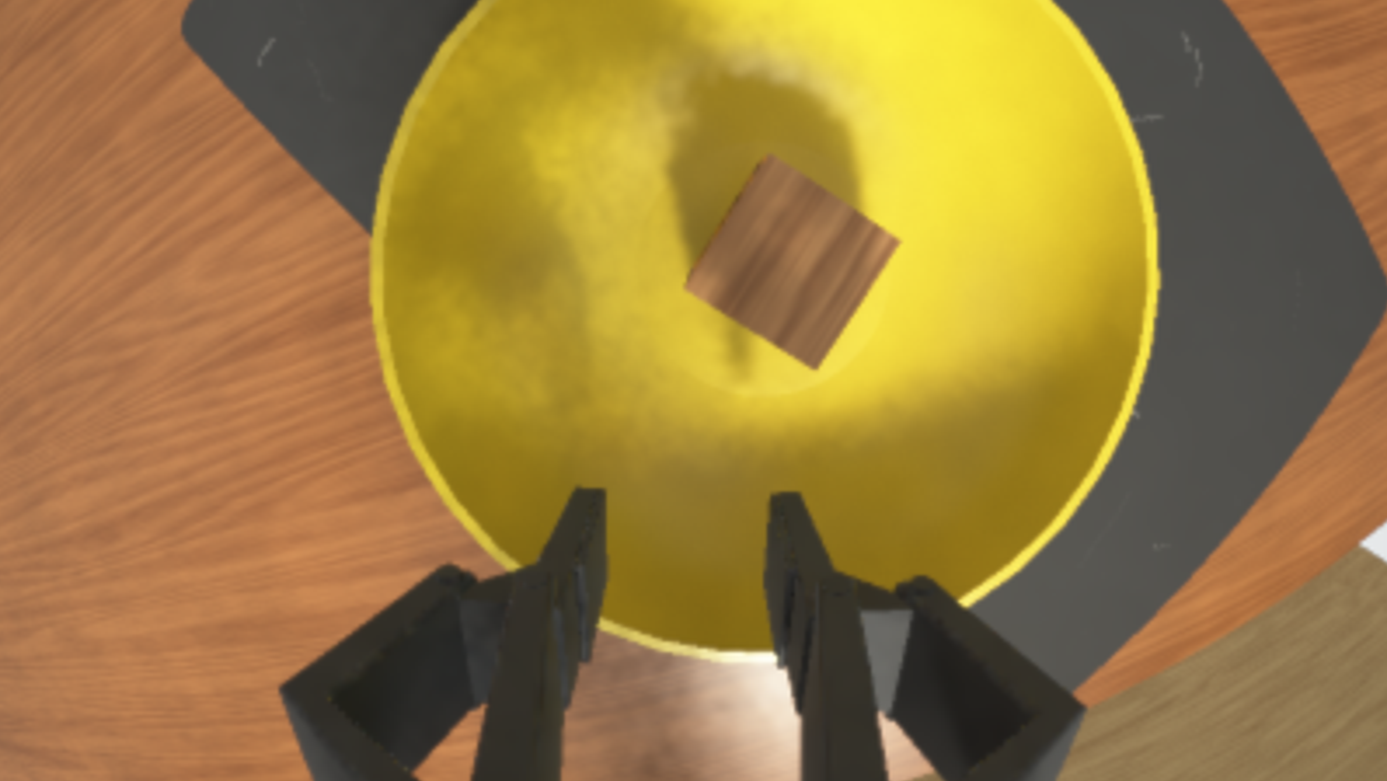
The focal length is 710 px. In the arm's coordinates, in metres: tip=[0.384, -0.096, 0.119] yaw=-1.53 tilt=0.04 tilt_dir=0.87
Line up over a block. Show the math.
Block: at (792, 263)
Going straight down, the gripper lands at: (692, 469)
Offset right in the image ~ 0.023 m
Offset up in the image ~ 0.061 m
Image right, in the arm's axes = (cos(yaw), sin(yaw)) = (cos(-1.53), sin(-1.53)) = (0.041, -0.999)
Image up, in the arm's axes = (-sin(yaw), cos(yaw)) = (0.999, 0.041)
Move = offset right * image right + offset up * image up = 0.023 * (0.041, -0.999) + 0.061 * (0.999, 0.041) = (0.062, -0.020) m
Goal = tip + move = (0.384, -0.096) + (0.062, -0.020) = (0.446, -0.116) m
Distance to move = sqrt(0.062**2 + (-0.020)**2) = 0.065 m
Lined up already (within 0.02 m)? 0.065 >= 0.02, so no
